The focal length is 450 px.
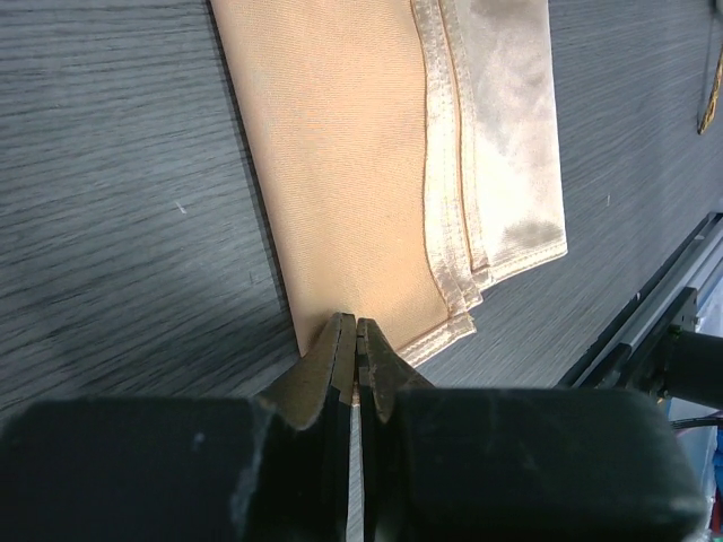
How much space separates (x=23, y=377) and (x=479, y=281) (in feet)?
0.531

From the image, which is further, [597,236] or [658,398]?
[658,398]

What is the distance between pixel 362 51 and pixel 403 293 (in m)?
0.086

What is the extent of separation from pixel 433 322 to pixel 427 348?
0.011 m

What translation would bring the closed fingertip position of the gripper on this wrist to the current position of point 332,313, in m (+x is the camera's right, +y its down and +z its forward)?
(-0.007, -0.005, 0.001)

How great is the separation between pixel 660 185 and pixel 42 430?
446 millimetres

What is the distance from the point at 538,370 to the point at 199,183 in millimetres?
224

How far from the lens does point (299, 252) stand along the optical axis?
13.9 centimetres

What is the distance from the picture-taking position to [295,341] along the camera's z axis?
0.475 feet

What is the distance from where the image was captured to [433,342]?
0.596ft

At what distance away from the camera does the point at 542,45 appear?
0.691ft

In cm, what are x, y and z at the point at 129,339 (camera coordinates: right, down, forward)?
(-5.9, 1.7, 11.1)

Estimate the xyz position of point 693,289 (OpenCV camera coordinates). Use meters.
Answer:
(0.342, 0.017, 0.454)

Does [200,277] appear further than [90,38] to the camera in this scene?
Yes

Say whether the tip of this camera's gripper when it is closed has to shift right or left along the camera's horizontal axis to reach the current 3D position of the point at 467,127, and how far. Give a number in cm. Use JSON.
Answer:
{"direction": "right", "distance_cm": 4.6}

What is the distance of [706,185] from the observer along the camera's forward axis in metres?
0.480

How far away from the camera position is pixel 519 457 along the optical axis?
3.2cm

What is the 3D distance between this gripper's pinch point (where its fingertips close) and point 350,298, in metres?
0.011

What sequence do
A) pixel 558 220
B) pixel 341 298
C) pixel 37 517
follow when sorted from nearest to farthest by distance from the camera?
pixel 37 517 < pixel 341 298 < pixel 558 220

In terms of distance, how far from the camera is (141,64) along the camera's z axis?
10.5 centimetres

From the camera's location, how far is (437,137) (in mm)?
173

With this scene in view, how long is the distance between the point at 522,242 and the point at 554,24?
0.115m

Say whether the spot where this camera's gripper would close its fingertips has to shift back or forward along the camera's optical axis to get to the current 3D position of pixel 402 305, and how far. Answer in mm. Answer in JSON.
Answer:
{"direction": "forward", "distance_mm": 21}

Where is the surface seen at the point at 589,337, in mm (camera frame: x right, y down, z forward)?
(160, 45, 311)

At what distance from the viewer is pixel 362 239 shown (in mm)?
155

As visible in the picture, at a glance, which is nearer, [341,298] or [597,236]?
[341,298]

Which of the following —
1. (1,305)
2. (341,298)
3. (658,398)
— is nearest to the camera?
(1,305)
